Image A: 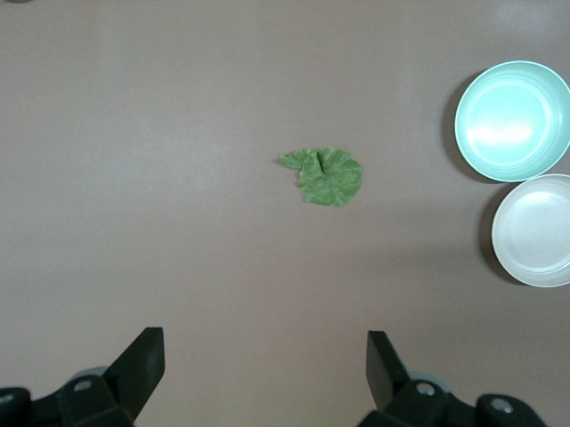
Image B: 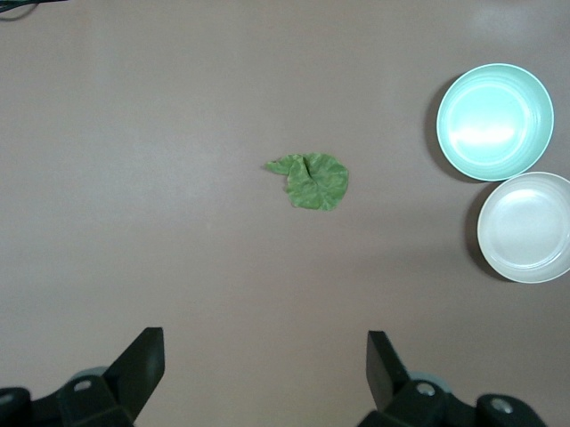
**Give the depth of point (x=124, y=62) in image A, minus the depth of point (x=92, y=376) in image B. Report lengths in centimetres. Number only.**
49.3

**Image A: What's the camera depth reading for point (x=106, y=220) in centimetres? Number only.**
63.8

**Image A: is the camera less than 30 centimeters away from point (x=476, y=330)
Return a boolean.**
False

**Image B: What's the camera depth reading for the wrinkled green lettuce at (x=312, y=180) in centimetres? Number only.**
62.6

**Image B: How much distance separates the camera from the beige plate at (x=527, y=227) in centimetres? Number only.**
61.9

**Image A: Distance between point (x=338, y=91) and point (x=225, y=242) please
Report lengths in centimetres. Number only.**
33.7

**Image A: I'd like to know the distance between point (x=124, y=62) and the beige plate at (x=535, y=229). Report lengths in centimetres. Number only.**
78.8

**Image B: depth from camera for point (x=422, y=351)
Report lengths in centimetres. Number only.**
65.1

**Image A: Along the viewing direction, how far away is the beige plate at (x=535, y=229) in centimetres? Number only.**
60.7

